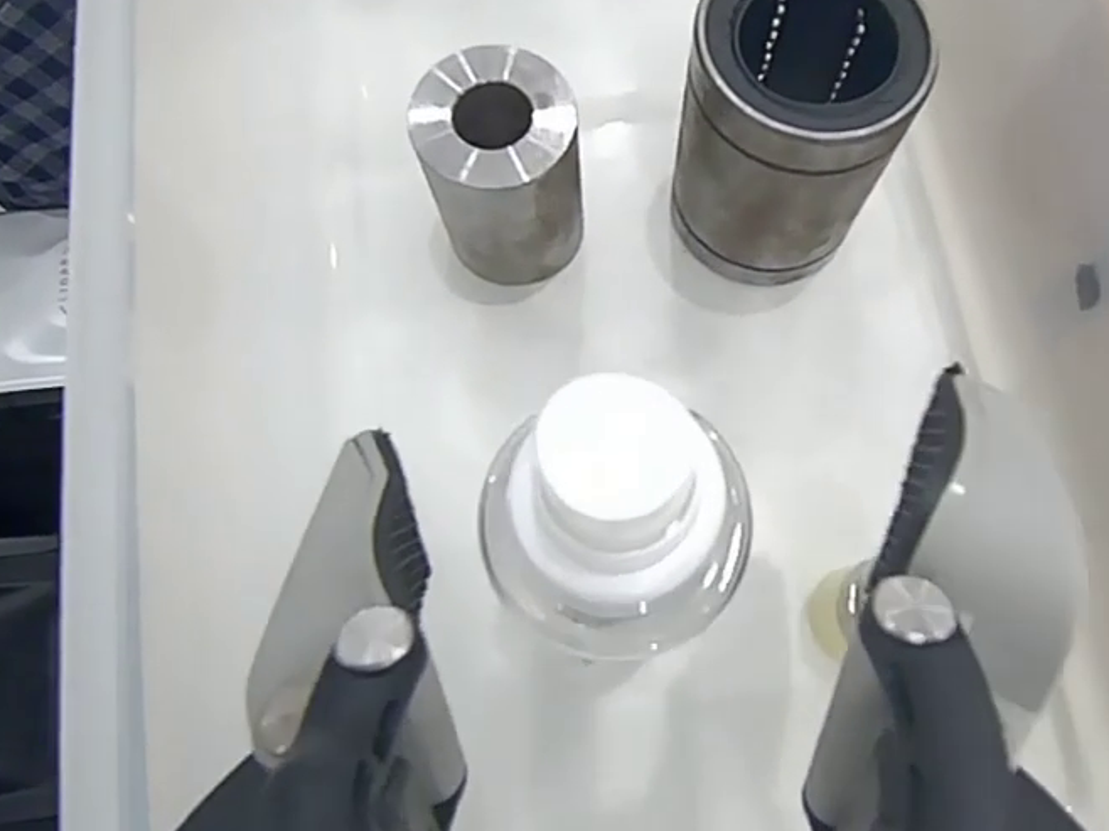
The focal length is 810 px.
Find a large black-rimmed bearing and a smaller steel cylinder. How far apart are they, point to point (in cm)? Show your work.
Large black-rimmed bearing: at (798, 112), depth ≈ 16.0 cm
Smaller steel cylinder: at (501, 160), depth ≈ 17.6 cm
Difference in the image plane ≈ 6.3 cm
Depth difference = 17.6 - 16.0 = 1.6 cm
Distance = sqrt(difference in the image plane^2 + depth difference^2) = sqrt(6.3^2 + 1.6^2) = 6.5 cm
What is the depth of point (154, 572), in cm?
11.7
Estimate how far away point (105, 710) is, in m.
0.101
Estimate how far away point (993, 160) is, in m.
0.204
